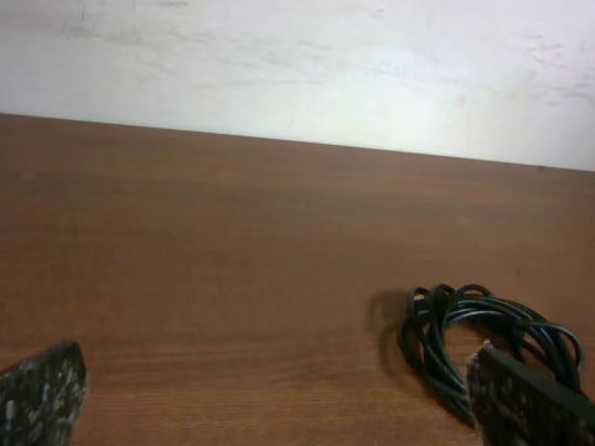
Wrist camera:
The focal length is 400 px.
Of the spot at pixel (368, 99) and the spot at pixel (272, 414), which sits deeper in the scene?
Ranking the spot at pixel (368, 99) and the spot at pixel (272, 414) by depth, the farther comes out as the spot at pixel (368, 99).
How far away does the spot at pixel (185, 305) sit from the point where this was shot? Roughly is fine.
The distance from the camera to the spot at pixel (185, 305) is 0.33 metres.
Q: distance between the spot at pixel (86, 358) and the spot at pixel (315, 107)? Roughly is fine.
The Euclidean distance from the spot at pixel (86, 358) to the spot at pixel (315, 107) measures 0.47 metres.
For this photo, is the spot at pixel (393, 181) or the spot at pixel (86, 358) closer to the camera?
The spot at pixel (393, 181) and the spot at pixel (86, 358) differ in depth, and the closer of them is the spot at pixel (86, 358).
